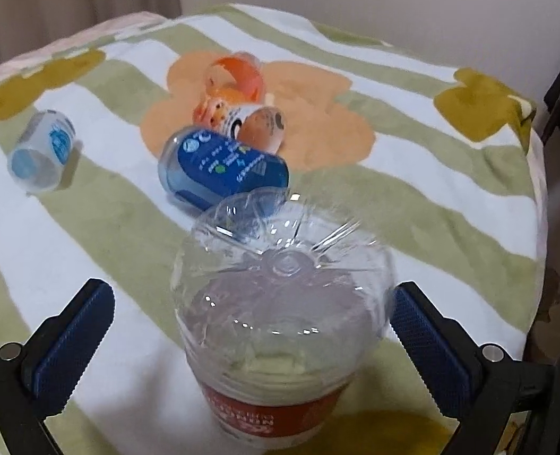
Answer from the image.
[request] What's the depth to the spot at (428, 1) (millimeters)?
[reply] Approx. 530 millimeters
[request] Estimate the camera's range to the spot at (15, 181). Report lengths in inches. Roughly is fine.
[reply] Approx. 10 inches
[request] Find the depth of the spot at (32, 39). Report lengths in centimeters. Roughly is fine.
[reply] Approx. 64 centimeters
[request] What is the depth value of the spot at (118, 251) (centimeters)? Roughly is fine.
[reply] Approx. 22 centimeters
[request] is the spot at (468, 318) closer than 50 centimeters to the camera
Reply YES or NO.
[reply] YES
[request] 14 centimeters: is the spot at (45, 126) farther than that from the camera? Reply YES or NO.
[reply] YES
